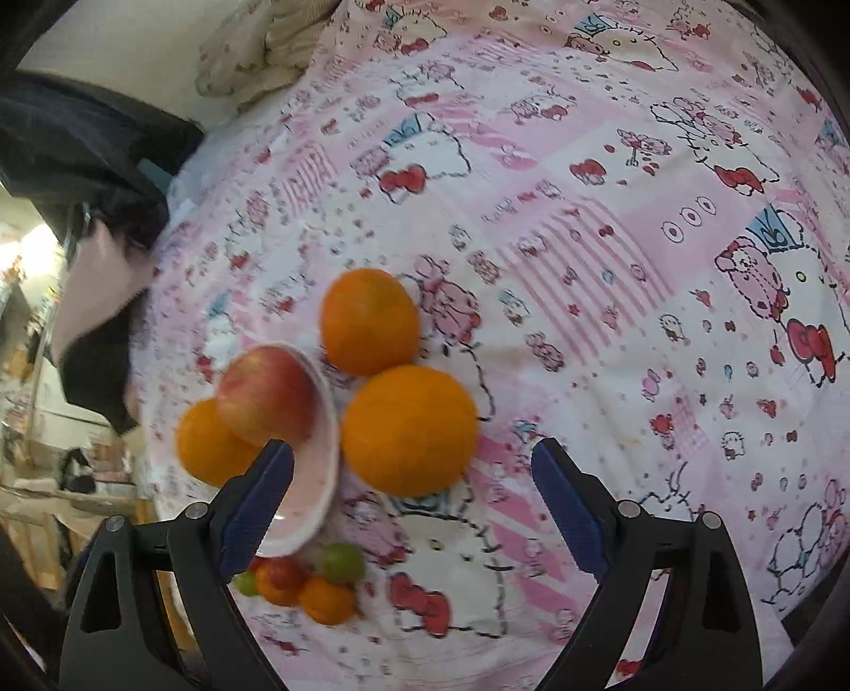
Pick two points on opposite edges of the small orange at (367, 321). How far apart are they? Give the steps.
Physical size ≈ 6.9 cm
Edges: (319, 324), (418, 319)
Size in the image = √((418 − 319)² + (324 − 319)²) = 99 px
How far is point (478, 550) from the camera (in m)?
0.176
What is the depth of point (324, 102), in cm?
42.7
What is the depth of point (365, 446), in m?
0.182
